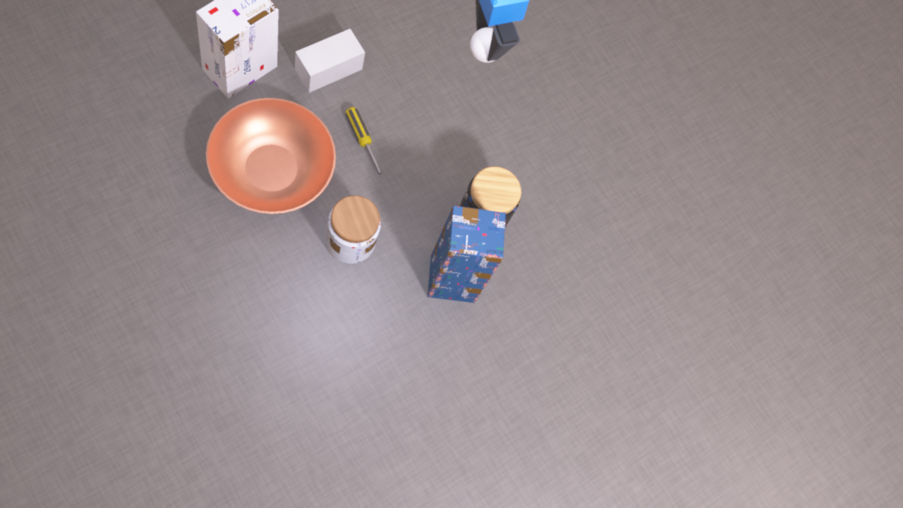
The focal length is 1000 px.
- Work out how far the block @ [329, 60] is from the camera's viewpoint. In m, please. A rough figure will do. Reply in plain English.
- That's 1.5 m.
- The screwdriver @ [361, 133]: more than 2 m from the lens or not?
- No
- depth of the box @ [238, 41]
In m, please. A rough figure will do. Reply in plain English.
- 1.4 m, roughly.
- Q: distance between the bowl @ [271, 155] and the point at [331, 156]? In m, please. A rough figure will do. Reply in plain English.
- It comes to 0.1 m.
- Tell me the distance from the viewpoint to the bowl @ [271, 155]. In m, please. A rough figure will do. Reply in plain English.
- Somewhere near 1.5 m.
